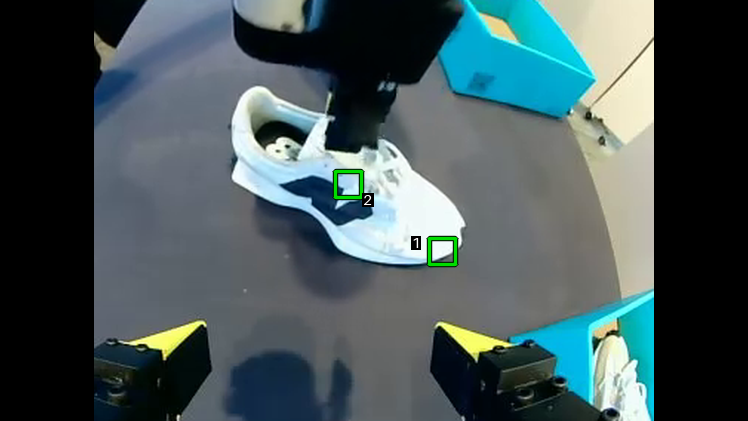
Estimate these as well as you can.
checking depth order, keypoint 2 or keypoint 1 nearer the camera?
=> Keypoint 2
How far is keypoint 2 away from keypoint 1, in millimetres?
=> 145mm
